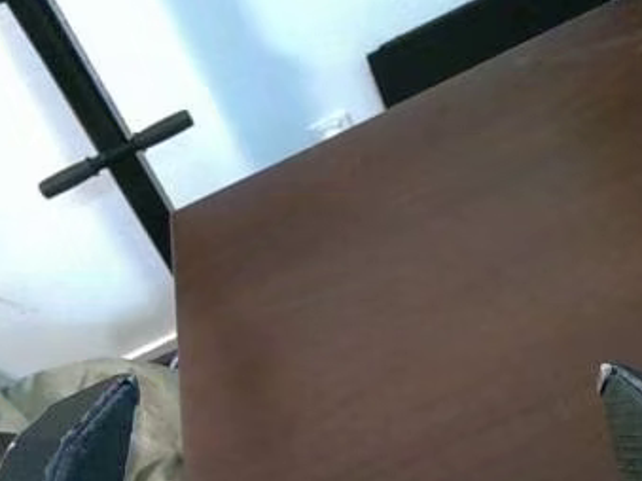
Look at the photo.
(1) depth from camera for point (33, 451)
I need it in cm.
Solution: 8.4
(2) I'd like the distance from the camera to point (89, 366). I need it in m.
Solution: 0.918
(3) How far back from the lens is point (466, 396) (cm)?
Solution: 29.4
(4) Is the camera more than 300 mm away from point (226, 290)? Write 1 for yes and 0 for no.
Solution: 1
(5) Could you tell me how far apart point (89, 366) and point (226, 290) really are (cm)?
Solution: 53.3
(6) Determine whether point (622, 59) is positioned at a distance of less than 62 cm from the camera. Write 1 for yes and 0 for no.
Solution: 1
